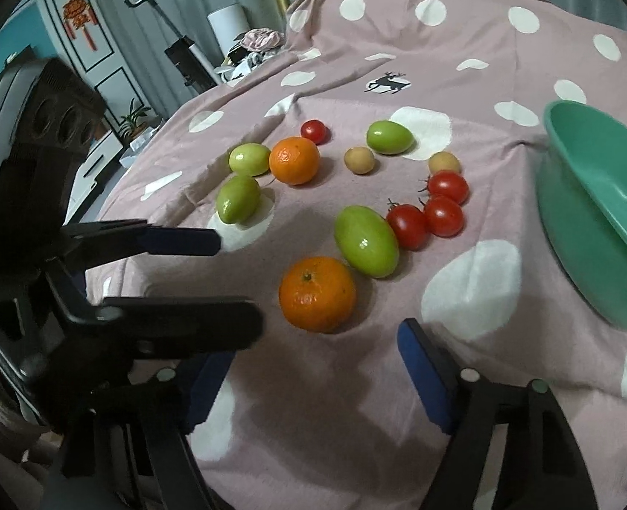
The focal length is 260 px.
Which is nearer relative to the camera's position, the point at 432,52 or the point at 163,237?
the point at 163,237

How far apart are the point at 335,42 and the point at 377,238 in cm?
60.5

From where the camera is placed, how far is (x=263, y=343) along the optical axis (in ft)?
0.514

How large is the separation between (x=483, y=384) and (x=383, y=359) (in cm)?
7.3

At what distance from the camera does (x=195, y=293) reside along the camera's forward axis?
19.3cm

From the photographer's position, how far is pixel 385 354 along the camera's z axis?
0.134 metres

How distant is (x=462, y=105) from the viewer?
0.259 m

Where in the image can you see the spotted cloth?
(533, 52)

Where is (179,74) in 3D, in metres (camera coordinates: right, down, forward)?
(-1.008, -1.341, 1.415)

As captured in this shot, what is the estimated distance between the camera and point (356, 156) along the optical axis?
0.706 feet

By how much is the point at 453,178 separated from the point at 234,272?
0.182 meters

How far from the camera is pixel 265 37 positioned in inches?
22.86

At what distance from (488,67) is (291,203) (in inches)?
17.31

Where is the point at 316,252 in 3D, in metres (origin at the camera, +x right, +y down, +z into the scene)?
(0.002, -0.002, 0.192)

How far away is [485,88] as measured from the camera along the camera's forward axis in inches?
10.77

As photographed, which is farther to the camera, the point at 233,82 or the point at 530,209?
the point at 233,82

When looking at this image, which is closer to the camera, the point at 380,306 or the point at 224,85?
the point at 380,306

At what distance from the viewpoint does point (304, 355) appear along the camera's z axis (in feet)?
0.482
